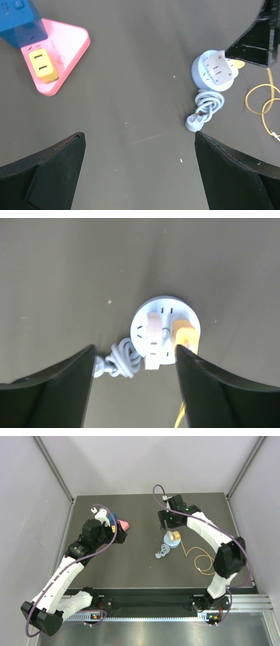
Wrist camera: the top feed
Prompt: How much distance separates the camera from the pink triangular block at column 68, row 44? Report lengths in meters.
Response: about 0.34 meters

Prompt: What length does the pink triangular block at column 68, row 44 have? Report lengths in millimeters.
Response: about 117 millimeters

